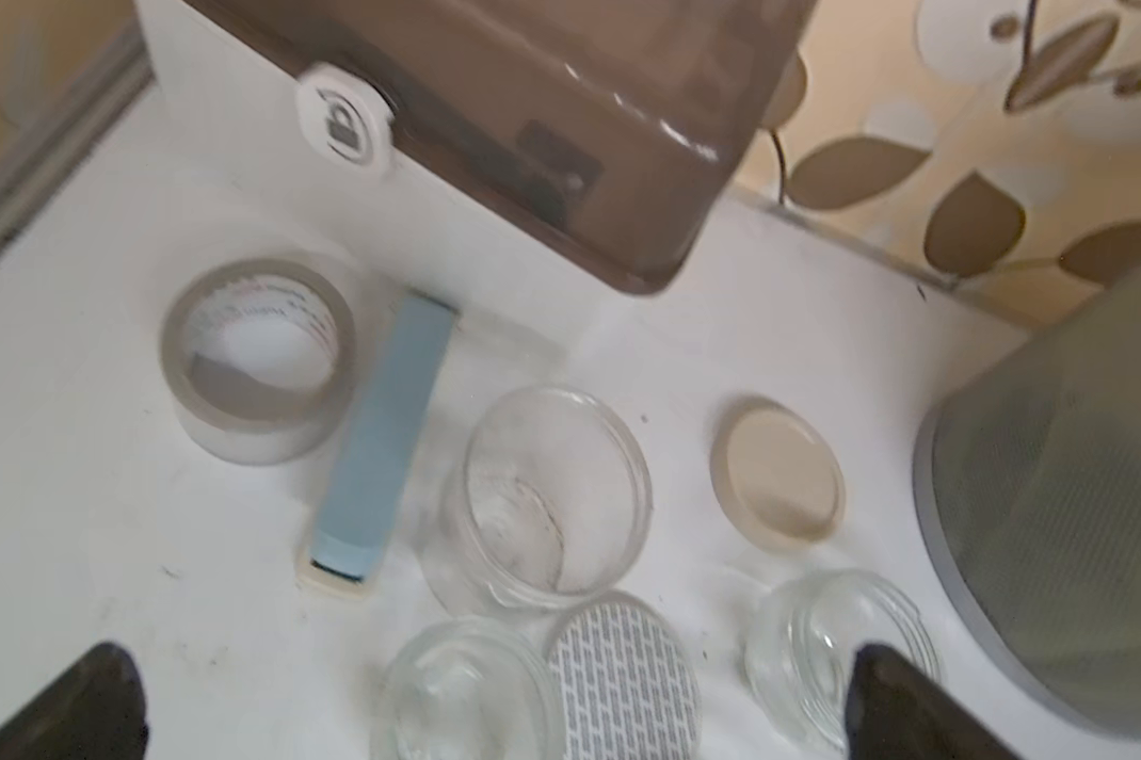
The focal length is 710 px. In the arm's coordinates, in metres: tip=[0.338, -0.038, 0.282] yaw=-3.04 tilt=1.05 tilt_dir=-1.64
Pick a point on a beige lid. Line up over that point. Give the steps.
Beige lid: pixel (778, 483)
Going straight down, the gripper lands at: (323, 735)
Gap right in the picture ≈ 0.257 m
Gap up in the picture ≈ 0.125 m
Picture right, in the arm's axes = (cos(yaw), sin(yaw)) = (cos(-3.04), sin(-3.04)) = (-0.995, -0.101)
Picture up, in the arm's axes = (-sin(yaw), cos(yaw)) = (0.101, -0.995)
Move = gap right · picture right + gap up · picture up = 0.257 · (-0.995, -0.101) + 0.125 · (0.101, -0.995) = (-0.243, -0.150) m
Goal = tip + move = (0.338, -0.038) + (-0.243, -0.150) = (0.095, -0.188) m
Distance to move = √((-0.243)² + (-0.150)²) = 0.286 m
Already lined up (within 0.02 m)? 0.286 ≥ 0.02, so no
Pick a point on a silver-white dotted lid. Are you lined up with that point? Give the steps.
Silver-white dotted lid: pixel (615, 651)
Going straight down, the gripper lands at: (323, 735)
Gap right in the picture ≈ 0.143 m
Gap up in the picture ≈ 0.036 m
Picture right, in the arm's axes = (cos(yaw), sin(yaw)) = (cos(-3.04), sin(-3.04)) = (-0.995, -0.101)
Picture up, in the arm's axes = (-sin(yaw), cos(yaw)) = (0.101, -0.995)
Move = gap right · picture right + gap up · picture up = 0.143 · (-0.995, -0.101) + 0.036 · (0.101, -0.995) = (-0.139, -0.050) m
Goal = tip + move = (0.338, -0.038) + (-0.139, -0.050) = (0.199, -0.088) m
Distance to move = √((-0.139)² + (-0.050)²) = 0.148 m
Lined up (within 0.02 m)? 0.148 ≥ 0.02, so no
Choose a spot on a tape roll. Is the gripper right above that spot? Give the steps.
Tape roll: pixel (259, 327)
Going straight down, the gripper lands at: (323, 735)
Gap right in the picture ≈ -0.060 m
Gap up in the picture ≈ 0.191 m
Picture right, in the arm's axes = (cos(yaw), sin(yaw)) = (cos(-3.04), sin(-3.04)) = (-0.995, -0.101)
Picture up, in the arm's axes = (-sin(yaw), cos(yaw)) = (0.101, -0.995)
Move = gap right · picture right + gap up · picture up = -0.060 · (-0.995, -0.101) + 0.191 · (0.101, -0.995) = (0.079, -0.184) m
Goal = tip + move = (0.338, -0.038) + (0.079, -0.184) = (0.417, -0.222) m
Distance to move = √(0.079² + (-0.184)²) = 0.200 m
Lined up (within 0.02 m)? 0.200 ≥ 0.02, so no
